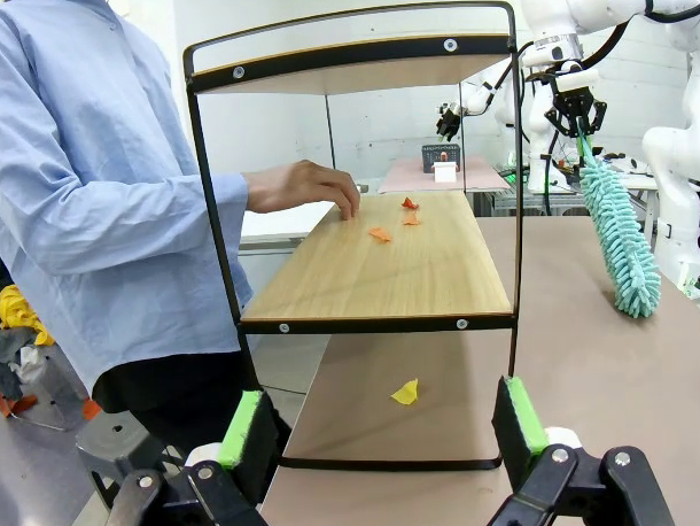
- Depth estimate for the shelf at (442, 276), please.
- Maybe 33.4 cm.
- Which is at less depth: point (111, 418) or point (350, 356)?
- Point (350, 356).
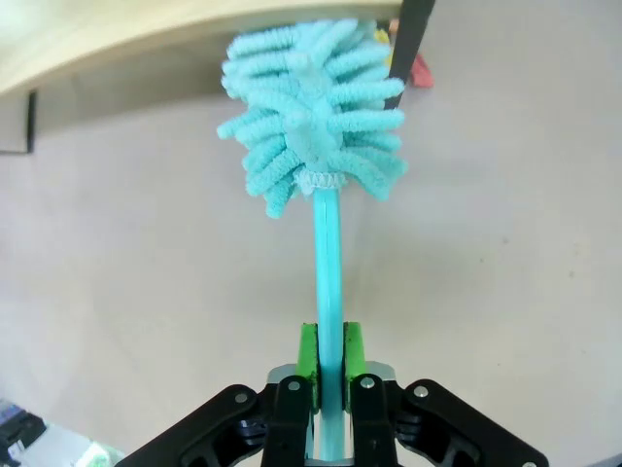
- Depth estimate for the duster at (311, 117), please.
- Maybe 11.2 cm.
